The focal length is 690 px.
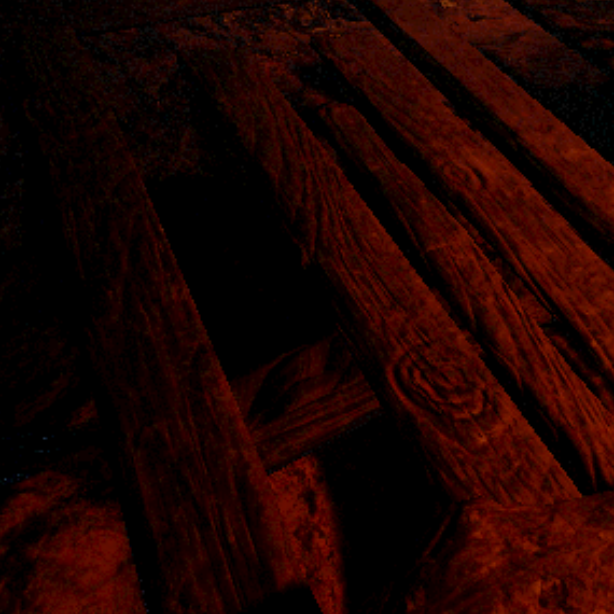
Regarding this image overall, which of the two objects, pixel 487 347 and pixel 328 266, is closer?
pixel 487 347

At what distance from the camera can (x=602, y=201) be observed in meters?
1.89

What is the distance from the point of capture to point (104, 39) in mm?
3385

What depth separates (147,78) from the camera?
321 cm

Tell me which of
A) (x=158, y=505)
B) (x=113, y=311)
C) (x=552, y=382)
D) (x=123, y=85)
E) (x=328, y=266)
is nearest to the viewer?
(x=158, y=505)

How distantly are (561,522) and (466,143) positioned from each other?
1447mm

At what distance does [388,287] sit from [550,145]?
85 centimetres

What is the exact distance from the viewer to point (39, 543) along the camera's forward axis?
3.92 feet

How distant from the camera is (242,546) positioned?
3.88 feet

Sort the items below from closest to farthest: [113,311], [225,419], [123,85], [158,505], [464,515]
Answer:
[464,515]
[158,505]
[225,419]
[113,311]
[123,85]

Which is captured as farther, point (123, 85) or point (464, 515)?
point (123, 85)

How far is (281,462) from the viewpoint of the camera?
4.66ft

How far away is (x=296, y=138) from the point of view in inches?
83.0

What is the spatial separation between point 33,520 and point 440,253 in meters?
1.08

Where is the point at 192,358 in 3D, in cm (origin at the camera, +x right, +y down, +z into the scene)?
(-23, 11, 148)

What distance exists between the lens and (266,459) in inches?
55.4

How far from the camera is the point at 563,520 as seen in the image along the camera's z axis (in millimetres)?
937

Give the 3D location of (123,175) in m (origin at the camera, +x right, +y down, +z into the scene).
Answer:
(-0.47, -0.35, 1.93)

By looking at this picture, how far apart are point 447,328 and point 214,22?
2669 mm

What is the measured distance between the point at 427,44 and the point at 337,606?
203 centimetres

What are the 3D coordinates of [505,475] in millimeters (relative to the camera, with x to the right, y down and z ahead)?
(387, 326, 1286)

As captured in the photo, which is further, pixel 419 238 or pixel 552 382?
pixel 419 238

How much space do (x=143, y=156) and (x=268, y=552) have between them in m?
2.15
